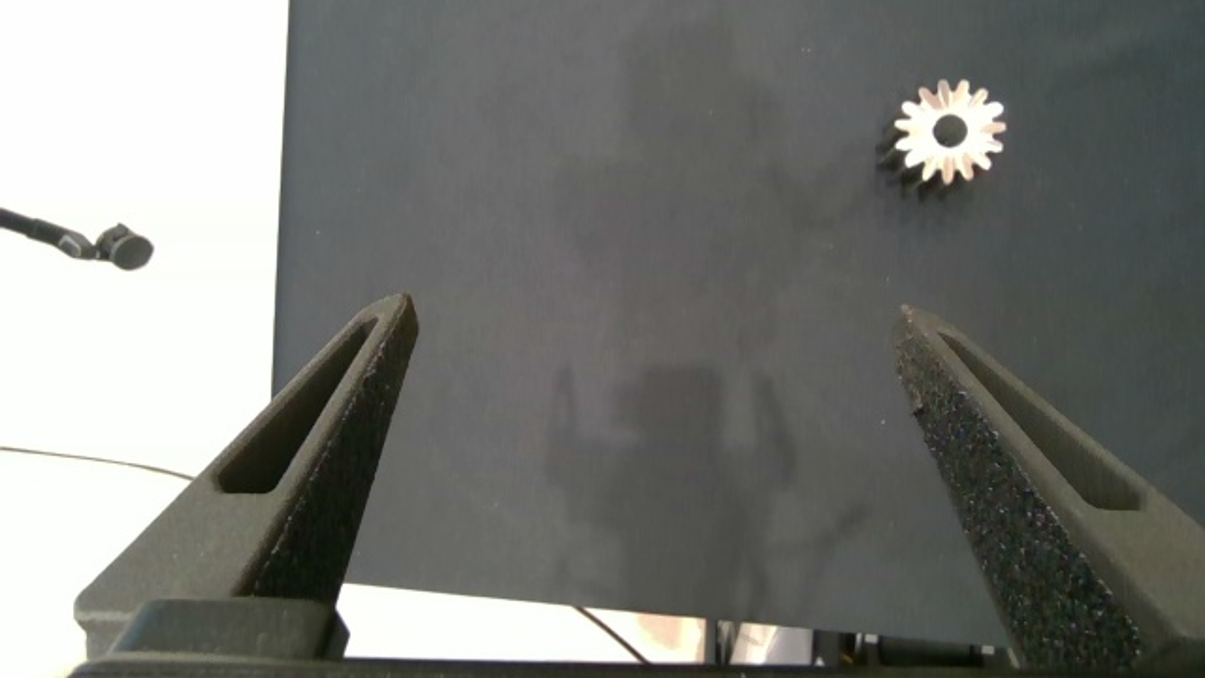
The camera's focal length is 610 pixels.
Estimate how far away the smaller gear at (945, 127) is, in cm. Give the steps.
Physical size ≈ 5.0 cm
Edges: (942, 183), (948, 81)
Size in pixels = √((948 − 942)² + (183 − 81)²) = 102 px
Depth = focal length × physical size / size in pixels = 610 × 5.0 / 102 = 29.9 cm
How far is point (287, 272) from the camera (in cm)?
37.1
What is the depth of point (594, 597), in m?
0.34
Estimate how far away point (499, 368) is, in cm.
35.3
